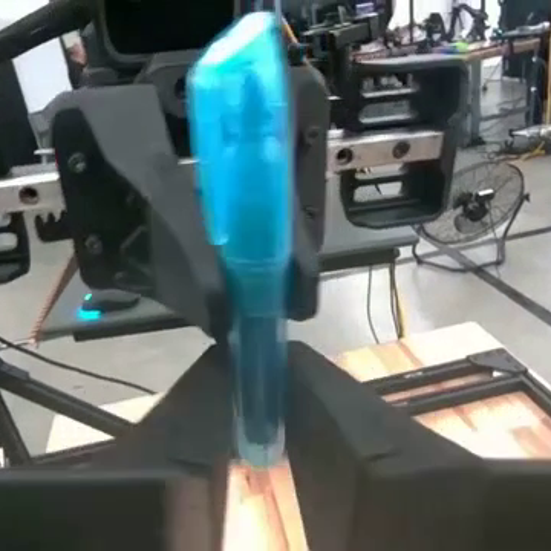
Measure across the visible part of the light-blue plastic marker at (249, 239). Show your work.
Real size: about 1.4 cm
Endpoints: (212, 242), (291, 237)
Apparent size = sqrt((291 - 212)^2 + (242 - 237)^2) = 79 px
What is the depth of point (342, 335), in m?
2.46
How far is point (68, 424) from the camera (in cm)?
84.3
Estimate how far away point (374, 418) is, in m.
0.07
